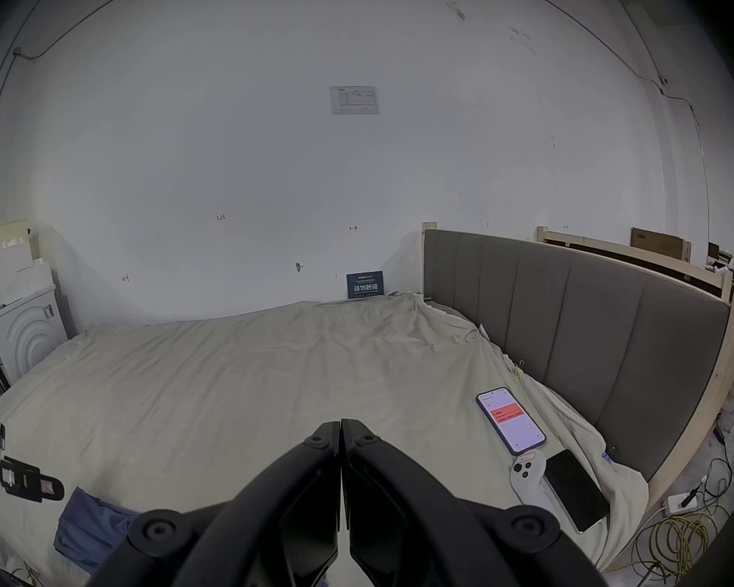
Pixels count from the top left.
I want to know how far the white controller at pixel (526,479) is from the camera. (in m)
0.263 meters

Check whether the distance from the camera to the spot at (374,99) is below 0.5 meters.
No

